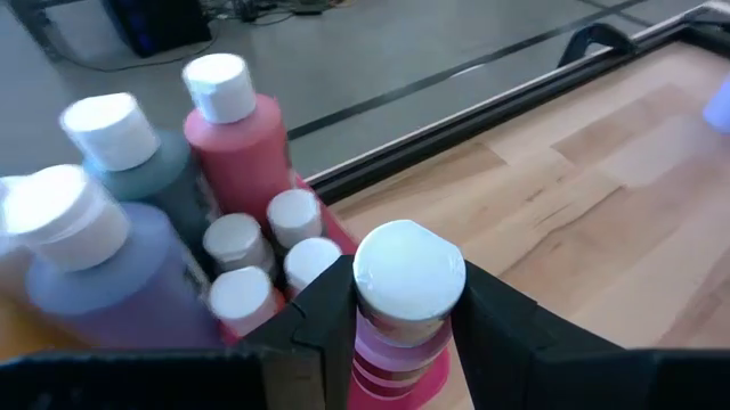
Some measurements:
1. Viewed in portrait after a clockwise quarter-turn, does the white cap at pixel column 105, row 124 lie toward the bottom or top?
Top.
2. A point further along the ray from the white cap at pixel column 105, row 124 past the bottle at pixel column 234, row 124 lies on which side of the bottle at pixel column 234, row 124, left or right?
Right.
